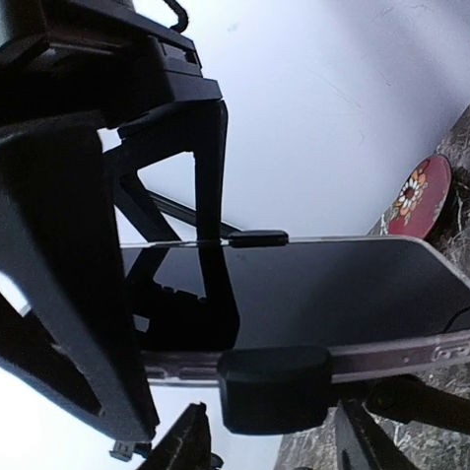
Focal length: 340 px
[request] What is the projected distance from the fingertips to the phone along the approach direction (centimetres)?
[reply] 1.4 cm
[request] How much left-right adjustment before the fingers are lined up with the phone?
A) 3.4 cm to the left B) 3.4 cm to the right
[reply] B
